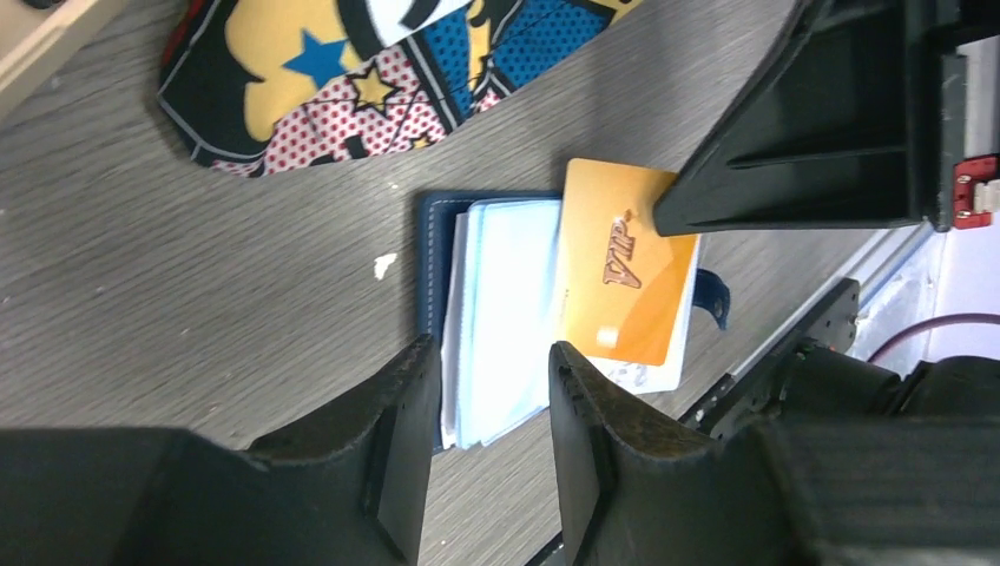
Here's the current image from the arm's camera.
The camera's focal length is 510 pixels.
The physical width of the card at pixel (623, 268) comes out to 2.1 inches.
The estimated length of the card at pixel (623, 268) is 3.2 inches.
